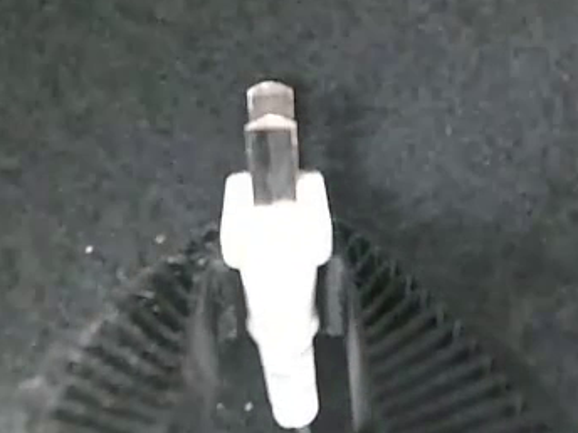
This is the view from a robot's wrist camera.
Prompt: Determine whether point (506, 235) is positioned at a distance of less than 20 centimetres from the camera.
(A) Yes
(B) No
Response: A

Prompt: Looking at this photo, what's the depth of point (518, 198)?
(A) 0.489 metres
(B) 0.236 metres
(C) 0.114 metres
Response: C

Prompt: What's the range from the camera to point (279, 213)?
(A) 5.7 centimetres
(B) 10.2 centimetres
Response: B

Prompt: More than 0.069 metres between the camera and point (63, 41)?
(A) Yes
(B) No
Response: A

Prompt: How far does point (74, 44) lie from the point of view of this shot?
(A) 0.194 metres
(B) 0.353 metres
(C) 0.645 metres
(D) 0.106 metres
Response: D

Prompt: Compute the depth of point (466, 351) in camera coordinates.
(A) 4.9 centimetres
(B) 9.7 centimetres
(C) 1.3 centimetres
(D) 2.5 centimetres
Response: B

